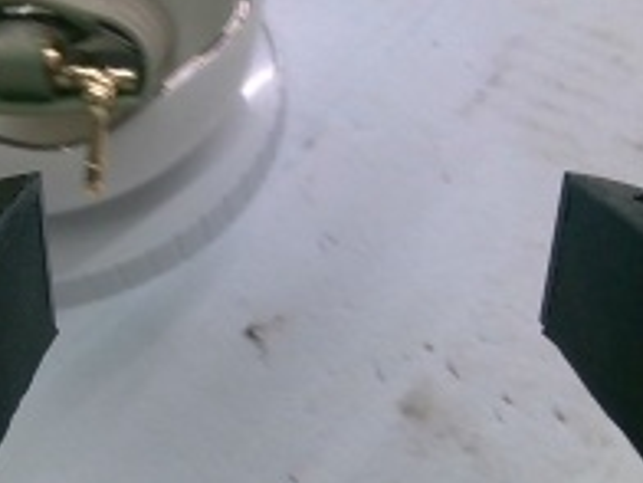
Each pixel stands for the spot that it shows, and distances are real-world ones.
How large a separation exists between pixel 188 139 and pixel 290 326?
6.4cm

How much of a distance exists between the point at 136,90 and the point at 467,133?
134 millimetres

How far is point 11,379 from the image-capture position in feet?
0.289

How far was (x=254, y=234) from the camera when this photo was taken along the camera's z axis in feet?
0.769

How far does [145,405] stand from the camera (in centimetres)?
20.3

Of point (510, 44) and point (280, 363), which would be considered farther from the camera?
point (510, 44)

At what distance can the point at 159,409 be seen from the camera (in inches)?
7.97

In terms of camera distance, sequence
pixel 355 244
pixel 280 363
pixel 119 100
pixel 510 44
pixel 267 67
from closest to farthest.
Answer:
pixel 119 100, pixel 280 363, pixel 355 244, pixel 267 67, pixel 510 44

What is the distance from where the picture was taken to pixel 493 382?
0.685 feet

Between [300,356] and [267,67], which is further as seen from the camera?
[267,67]

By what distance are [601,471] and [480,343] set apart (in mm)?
44

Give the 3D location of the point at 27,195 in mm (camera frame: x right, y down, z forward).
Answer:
(-40, -6, 94)

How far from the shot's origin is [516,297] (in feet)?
0.734

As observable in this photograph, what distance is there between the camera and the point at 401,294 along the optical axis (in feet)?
0.733

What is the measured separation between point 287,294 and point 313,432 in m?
0.043

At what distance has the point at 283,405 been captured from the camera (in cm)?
20.4

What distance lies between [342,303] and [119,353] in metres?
0.069

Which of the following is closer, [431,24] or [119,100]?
[119,100]

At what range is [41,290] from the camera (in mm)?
100

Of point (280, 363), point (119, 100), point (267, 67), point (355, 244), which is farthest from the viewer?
point (267, 67)

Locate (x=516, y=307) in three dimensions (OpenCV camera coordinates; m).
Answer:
(0.057, 0.019, 0.222)

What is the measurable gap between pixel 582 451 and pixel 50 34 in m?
0.171

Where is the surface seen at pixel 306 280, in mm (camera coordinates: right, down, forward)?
(-5, 12, 225)
